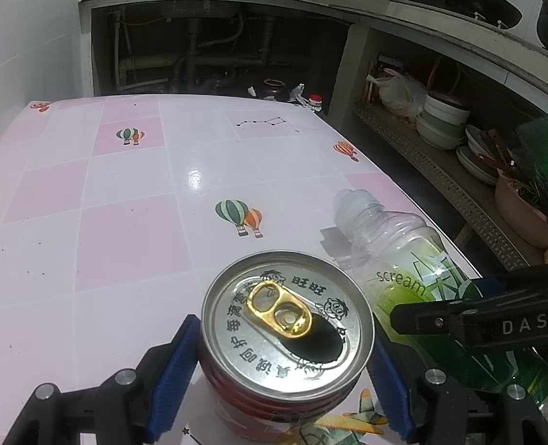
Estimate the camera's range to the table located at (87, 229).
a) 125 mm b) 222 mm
b)
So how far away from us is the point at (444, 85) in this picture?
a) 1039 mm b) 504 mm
a)
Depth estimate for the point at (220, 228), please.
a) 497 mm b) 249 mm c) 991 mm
b)
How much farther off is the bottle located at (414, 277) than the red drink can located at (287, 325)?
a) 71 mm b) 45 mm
a)
